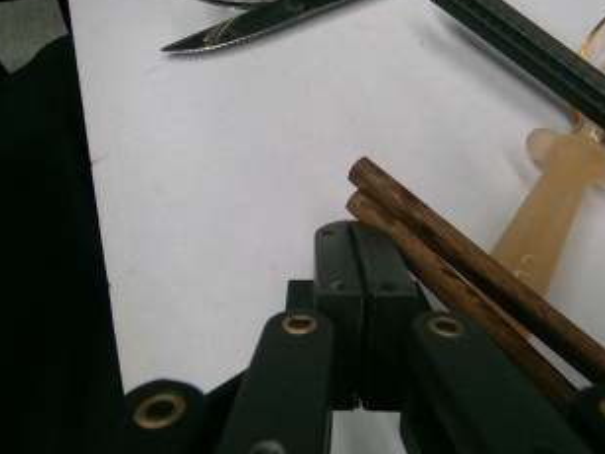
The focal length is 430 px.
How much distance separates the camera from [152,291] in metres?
0.13

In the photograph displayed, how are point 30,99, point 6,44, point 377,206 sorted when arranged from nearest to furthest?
point 377,206
point 30,99
point 6,44

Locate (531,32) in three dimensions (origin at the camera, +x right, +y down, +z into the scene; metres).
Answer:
(0.071, -0.061, 0.132)

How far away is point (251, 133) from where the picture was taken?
15.1cm

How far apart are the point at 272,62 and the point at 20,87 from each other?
0.20 m

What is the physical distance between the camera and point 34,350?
0.20 m

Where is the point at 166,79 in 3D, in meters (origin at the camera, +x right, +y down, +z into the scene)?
(-0.054, -0.059, 0.171)

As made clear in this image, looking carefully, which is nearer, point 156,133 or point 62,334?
point 156,133

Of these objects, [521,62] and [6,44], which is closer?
[521,62]

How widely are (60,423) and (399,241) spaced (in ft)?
0.60

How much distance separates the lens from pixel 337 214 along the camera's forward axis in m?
0.13

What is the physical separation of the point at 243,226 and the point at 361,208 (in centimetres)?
5.0

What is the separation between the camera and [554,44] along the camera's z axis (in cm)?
12.9

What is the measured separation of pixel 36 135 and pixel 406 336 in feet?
0.87

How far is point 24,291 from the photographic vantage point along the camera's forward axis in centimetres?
21.2

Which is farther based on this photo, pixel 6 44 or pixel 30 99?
pixel 6 44

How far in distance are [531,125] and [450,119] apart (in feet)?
0.08

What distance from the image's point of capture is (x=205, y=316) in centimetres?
12.5

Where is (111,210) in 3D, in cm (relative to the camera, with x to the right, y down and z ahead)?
(-6.6, -0.6, 14.8)

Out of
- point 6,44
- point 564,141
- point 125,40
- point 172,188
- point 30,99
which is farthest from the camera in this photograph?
point 6,44

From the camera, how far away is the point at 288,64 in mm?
163

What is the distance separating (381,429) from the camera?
102 millimetres

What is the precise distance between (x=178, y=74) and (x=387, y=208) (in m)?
0.12
